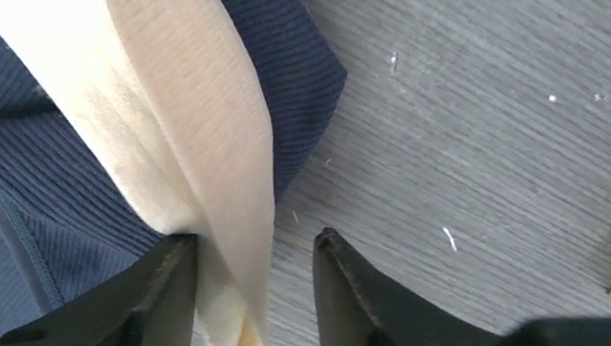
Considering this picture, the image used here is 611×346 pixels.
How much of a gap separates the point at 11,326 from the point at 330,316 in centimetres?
13.2

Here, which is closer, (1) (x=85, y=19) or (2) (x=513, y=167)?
(1) (x=85, y=19)

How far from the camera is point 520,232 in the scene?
170mm

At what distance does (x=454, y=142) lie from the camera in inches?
6.09

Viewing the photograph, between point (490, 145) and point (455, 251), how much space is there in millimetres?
37

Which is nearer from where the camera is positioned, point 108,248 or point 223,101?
point 223,101

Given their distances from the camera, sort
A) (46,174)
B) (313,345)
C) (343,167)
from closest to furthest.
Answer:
(46,174) < (343,167) < (313,345)

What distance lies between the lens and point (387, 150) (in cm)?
15.5

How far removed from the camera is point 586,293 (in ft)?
0.59

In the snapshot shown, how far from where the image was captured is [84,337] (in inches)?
2.80

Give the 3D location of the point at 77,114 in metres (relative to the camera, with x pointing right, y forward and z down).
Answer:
(-0.054, 0.123, -0.014)

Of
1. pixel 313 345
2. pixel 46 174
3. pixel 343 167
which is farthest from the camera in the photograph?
pixel 313 345

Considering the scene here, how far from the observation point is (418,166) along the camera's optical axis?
15.8 cm

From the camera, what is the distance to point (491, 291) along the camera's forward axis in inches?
7.09

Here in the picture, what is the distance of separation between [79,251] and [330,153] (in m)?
0.09

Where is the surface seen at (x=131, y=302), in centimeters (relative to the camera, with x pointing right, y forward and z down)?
(-3.0, 8.9, 2.2)

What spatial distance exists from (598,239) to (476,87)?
6.6 centimetres

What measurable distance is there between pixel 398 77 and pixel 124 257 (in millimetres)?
97

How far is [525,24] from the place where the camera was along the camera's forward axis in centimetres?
13.9

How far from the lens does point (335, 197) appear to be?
0.16m

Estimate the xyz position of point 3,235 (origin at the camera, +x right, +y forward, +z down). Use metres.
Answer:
(-0.096, 0.163, 0.020)

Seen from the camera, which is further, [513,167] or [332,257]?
[513,167]

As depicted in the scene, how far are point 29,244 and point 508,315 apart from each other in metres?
0.16
